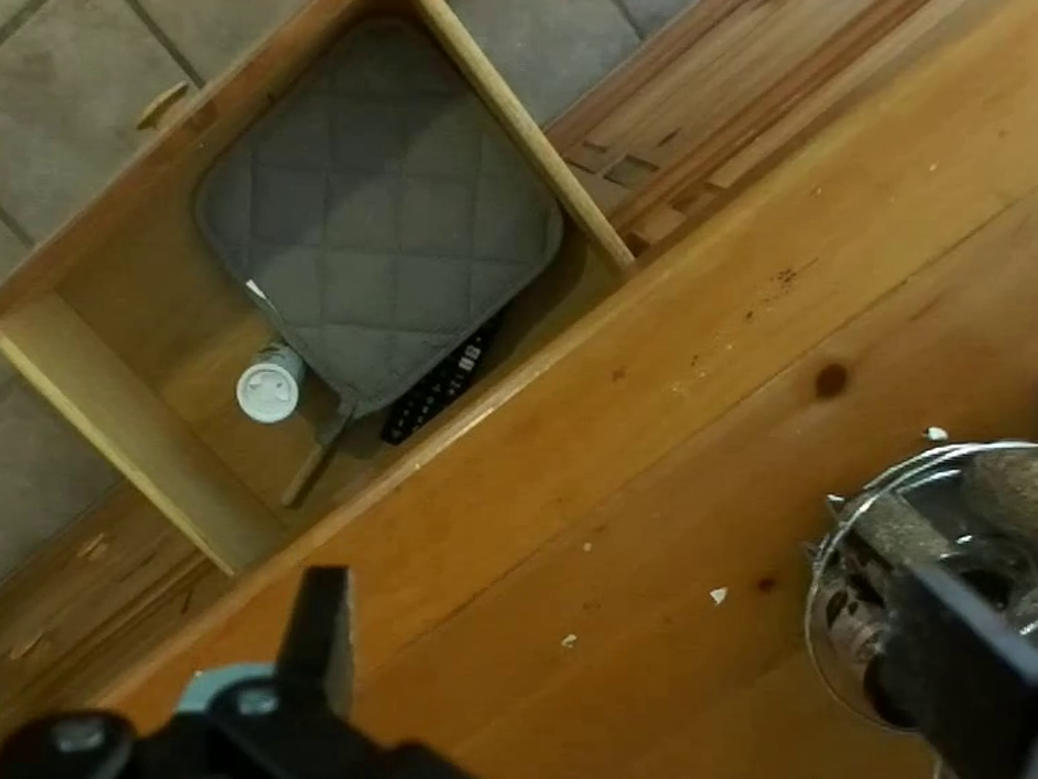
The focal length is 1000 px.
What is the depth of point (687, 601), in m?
0.557
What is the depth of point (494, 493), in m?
0.523
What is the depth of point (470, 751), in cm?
58.5
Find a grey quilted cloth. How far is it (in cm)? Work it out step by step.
Pixel: (379, 213)
Edges: (282, 99), (474, 329)
Size in the image = sqrt((474 - 282)**2 + (329 - 99)**2) = 300 px
True size ~ 20.2 cm
Distance from the camera = focal length * true size / size in the image = 1000 * 20.2 / 300 = 67.3 cm
